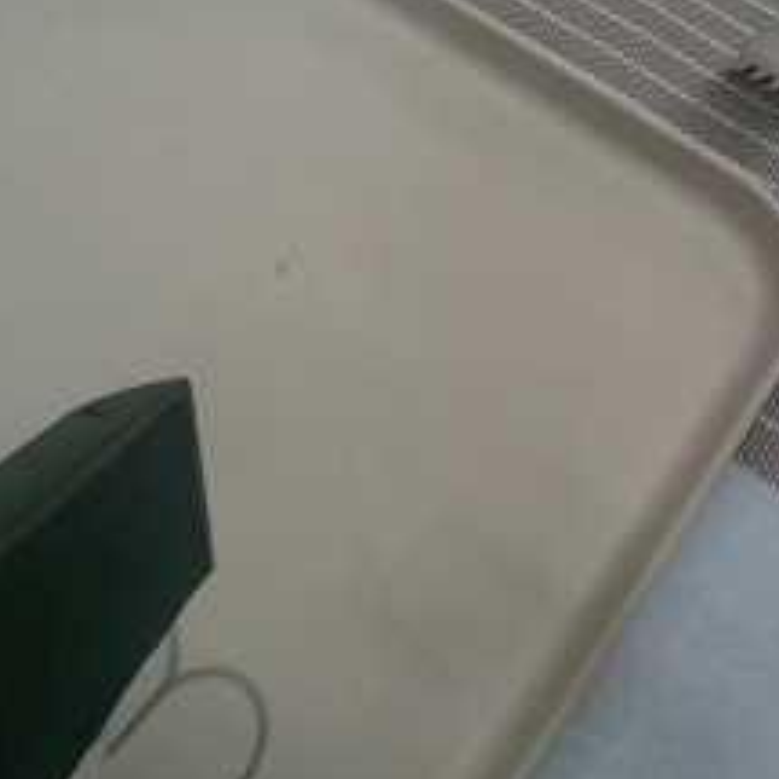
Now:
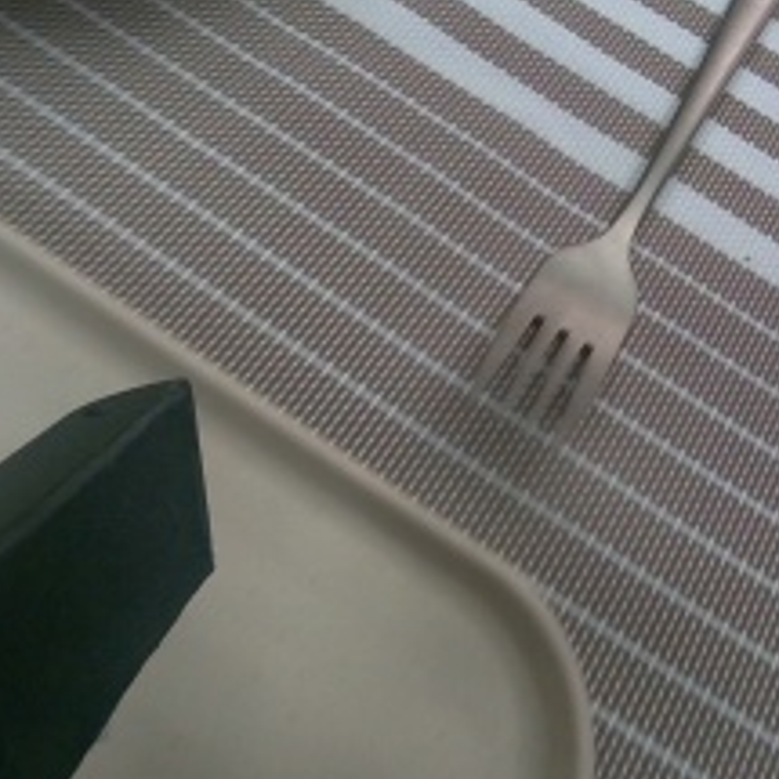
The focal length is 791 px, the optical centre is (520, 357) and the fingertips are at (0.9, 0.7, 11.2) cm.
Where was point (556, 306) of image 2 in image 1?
[763, 64]
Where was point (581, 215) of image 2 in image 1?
[776, 15]
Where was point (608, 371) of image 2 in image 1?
out of view
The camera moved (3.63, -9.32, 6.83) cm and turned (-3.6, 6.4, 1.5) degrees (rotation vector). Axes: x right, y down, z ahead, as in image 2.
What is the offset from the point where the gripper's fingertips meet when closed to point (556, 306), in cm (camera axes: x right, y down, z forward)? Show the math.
Match in image 1: (763, 64)
Lens distortion: small
With the camera's turn undone = (763, 64) rotated by (3.6, -6.4, -1.5) degrees = (666, 10)
Parallax in y = 10 - 306 = -296 px
Pixels from centre = 10 - 357 = -347 px
Depth = (focal length * move down - pixels from centre * move ahead) / parallax = (791 * (-9.32) - (-347) * 6.83) / (-296) = (-7372.12 - (-2370.01)) / (-296) = -5002.11 / (-296) = 16.9 cm
Right of the camera = (x - centre x) * depth / focal length = (556 - 520) * 16.9 / 791 = 0.8 cm
Down from the camera = (y - centre y) * depth / focal length = (306 - 357) * 16.9 / 791 = -1.1 cm
From the fingertips = (right, down, depth) - fingertips = (0.8, -1.1, 16.9) - (0.9, 0.7, 11.2) = (-0.1, -1.8, 5.7) cm
Between the fingers? no
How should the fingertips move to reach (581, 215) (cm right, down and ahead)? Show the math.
Match in image 1: (776, 15)
Lens distortion: small
With the camera's turn undone = (776, 15) rotated by (3.6, -6.4, -1.5) degrees = (678, -40)
Parallax in y = -40 - 215 = -255 px
Pixels from centre = -40 - 357 = -397 px
Depth = (focal length * move down - pixels from centre * move ahead) / parallax = (791 * (-9.32) - (-397) * 6.83) / (-255) = (-7372.12 - (-2711.51)) / (-255) = -4660.61 / (-255) = 18.3 cm
Right of the camera = (x - centre x) * depth / focal length = (581 - 520) * 18.3 / 791 = 1.4 cm
Down from the camera = (y - centre y) * depth / focal length = (215 - 357) * 18.3 / 791 = -3.3 cm
From the fingertips = (right, down, depth) - fingertips = (1.4, -3.3, 18.3) - (0.9, 0.7, 11.2) = (0.5, -4.0, 7.1) cm
Between the fingers? no
